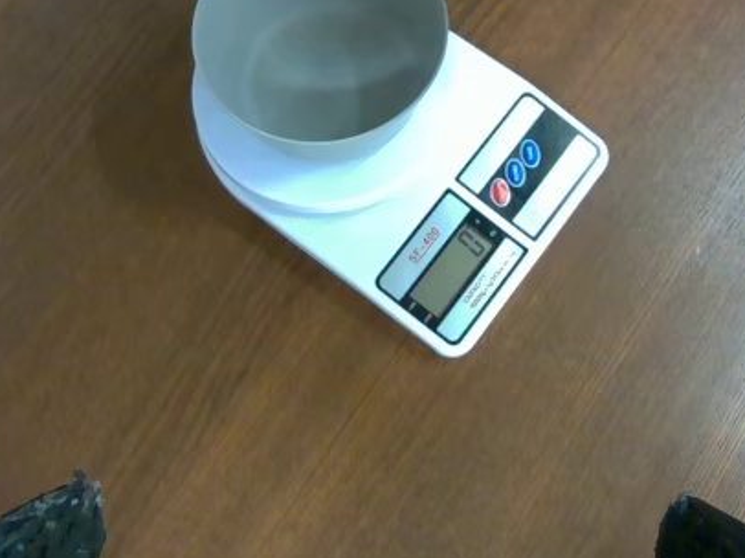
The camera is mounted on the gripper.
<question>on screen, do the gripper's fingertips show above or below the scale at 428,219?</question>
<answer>below</answer>
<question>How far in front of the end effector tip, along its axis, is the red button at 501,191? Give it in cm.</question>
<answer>25.4</answer>
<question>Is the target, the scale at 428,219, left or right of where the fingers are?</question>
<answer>right</answer>
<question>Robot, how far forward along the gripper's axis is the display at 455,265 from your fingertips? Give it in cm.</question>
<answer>23.0</answer>
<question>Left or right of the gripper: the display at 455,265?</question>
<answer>right</answer>
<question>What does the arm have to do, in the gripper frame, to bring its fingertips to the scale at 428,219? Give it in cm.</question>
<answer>2.1 right, then 2.4 down, then 24.2 forward</answer>
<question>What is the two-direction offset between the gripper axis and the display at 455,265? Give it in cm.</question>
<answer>3.6 right, then 4.6 down</answer>
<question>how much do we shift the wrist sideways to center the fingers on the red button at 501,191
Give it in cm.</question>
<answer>6.2 right</answer>
